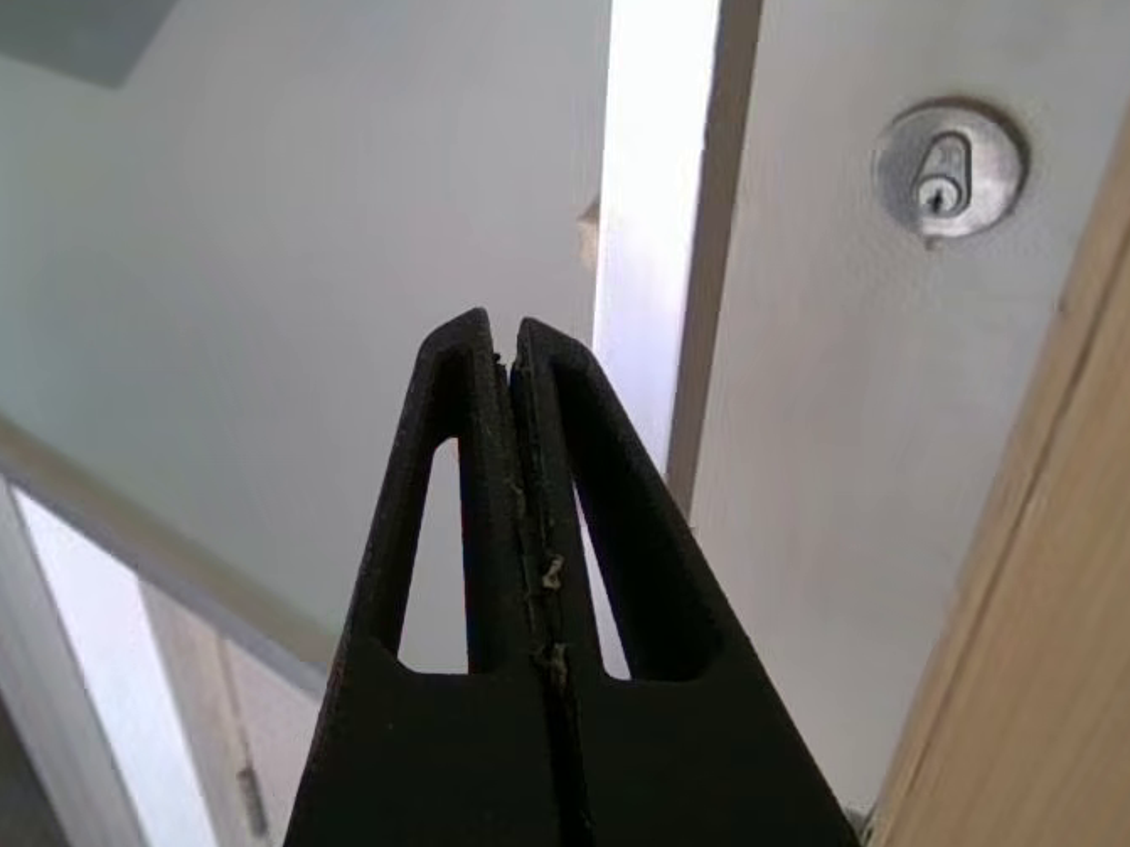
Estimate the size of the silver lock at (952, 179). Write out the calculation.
Real size ≈ 4.8 cm
Edges: (930, 104), (969, 234)
Size in the image = √((969 − 930)² + (234 − 104)²) = 136 px
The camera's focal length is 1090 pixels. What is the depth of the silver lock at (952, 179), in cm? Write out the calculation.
Depth = focal length × real size / size in the image = 1090 × 4.8 / 136 = 38.5 cm
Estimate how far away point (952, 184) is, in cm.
37.1
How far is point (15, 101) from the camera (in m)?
0.468
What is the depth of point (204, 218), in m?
0.424
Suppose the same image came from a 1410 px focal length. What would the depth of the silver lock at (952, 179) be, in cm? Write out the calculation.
Depth = focal length × real size / size in the image = 1410 × 4.8 / 136 = 49.8 cm
